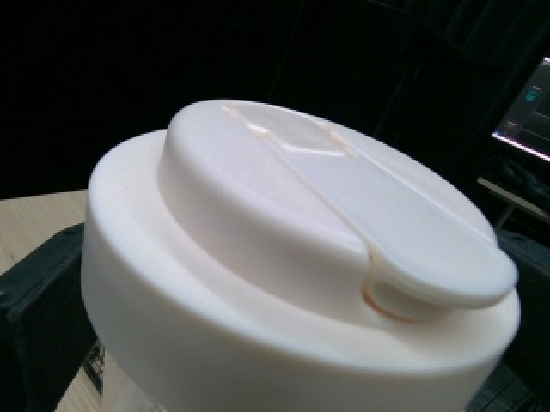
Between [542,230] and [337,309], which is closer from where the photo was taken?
[337,309]

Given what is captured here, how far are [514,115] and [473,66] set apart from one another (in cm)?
34.3

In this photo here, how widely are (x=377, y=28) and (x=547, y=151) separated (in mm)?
872

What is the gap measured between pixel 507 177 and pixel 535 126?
0.45m

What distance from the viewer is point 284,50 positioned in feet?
4.98

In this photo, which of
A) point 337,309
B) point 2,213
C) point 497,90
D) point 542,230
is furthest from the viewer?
point 542,230

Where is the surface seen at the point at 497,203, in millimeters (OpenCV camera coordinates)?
(980, -11, 1724)

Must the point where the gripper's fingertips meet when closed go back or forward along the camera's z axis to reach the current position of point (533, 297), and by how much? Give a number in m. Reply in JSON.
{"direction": "back", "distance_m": 0.039}

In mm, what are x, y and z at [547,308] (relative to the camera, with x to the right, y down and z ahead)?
(50, 19, 72)

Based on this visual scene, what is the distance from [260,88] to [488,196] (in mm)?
1114

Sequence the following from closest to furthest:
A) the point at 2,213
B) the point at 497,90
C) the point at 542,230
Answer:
the point at 2,213 → the point at 497,90 → the point at 542,230

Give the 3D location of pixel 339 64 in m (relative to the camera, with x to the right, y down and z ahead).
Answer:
(0.260, -0.579, 1.547)

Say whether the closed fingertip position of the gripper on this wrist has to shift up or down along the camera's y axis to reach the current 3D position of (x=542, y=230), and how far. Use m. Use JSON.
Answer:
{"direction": "down", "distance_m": 0.103}

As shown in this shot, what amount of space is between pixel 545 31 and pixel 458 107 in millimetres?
524

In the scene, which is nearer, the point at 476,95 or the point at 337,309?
the point at 337,309

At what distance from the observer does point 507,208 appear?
5.577 feet

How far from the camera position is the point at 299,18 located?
1.47m

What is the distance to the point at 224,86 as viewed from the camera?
1.51 meters

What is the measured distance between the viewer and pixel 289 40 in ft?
4.92

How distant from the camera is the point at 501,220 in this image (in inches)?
68.01

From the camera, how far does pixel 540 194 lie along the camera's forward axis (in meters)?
1.30

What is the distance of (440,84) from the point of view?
61.84 inches

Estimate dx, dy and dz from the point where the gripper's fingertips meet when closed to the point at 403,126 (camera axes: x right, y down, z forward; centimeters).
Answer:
(57.0, -36.5, 160.8)

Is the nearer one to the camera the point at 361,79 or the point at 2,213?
the point at 2,213

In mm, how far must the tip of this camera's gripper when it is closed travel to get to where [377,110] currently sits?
1542

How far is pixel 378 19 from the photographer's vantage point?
1440 mm

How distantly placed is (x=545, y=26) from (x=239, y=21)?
1265mm
